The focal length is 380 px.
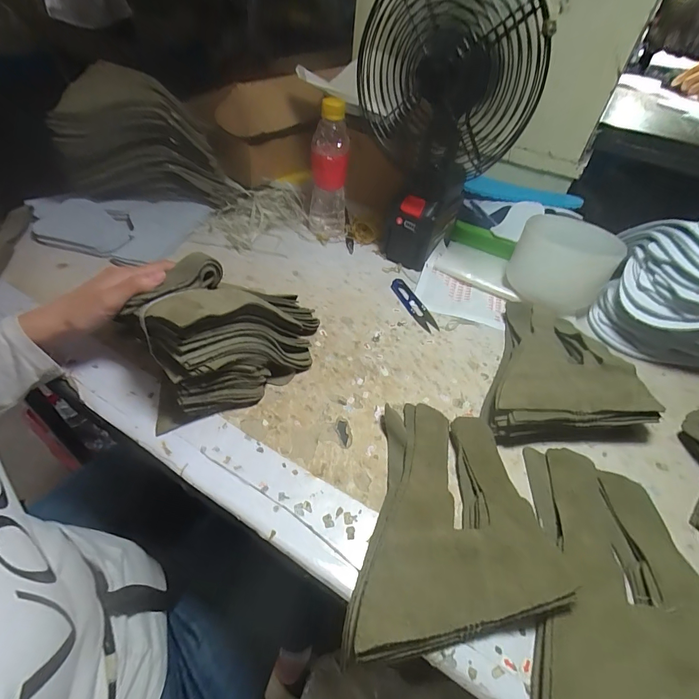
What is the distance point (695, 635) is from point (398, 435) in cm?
23.8

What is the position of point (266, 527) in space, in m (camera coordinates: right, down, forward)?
(-0.066, 0.142, 0.302)

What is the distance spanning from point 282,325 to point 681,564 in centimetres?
39.2

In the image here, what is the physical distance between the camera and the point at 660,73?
1.059 metres

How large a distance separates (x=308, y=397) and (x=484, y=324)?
0.848 feet

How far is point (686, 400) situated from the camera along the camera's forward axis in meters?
0.425

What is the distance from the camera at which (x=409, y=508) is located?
304mm

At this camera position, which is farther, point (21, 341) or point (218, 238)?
point (218, 238)

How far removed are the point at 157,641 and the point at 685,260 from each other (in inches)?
25.11

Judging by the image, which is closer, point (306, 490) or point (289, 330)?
point (306, 490)

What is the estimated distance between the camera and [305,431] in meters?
0.367

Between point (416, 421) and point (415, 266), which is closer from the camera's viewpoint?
point (416, 421)

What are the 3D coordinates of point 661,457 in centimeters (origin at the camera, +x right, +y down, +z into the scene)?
(31.1, 10.7, 37.8)

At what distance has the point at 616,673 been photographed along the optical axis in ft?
0.778

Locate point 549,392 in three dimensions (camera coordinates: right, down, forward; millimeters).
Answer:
(190, 41, 362)

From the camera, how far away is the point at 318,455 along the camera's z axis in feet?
1.145

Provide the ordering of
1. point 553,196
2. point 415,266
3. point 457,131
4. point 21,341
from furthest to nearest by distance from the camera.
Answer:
point 553,196 → point 415,266 → point 457,131 → point 21,341

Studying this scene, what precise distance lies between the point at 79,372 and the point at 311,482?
0.265m

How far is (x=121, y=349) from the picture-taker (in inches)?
16.19

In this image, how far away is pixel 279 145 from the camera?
67.1cm

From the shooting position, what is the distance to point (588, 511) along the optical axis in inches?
12.64

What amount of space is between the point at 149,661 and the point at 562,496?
1.218 feet

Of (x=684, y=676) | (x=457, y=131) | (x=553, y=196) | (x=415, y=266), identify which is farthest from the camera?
(x=553, y=196)
